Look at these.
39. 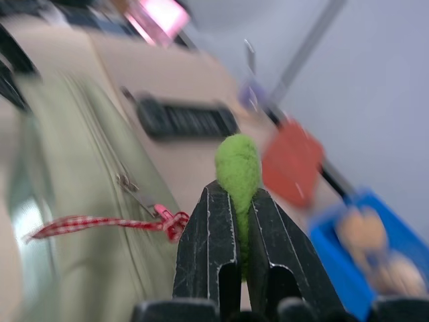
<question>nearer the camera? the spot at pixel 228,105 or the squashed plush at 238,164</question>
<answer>squashed plush at 238,164</answer>
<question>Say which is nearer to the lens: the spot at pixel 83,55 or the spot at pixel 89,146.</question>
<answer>spot at pixel 89,146</answer>
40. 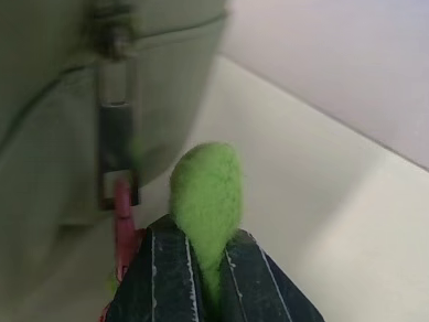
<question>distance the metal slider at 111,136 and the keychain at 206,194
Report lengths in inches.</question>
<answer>1.1</answer>
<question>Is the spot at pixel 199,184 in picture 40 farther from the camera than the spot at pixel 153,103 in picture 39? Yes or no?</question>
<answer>no</answer>
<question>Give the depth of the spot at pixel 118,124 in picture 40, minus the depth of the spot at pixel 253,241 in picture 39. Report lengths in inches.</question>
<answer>0.9</answer>
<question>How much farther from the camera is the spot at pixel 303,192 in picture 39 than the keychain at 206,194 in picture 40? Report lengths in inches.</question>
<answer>14.7</answer>
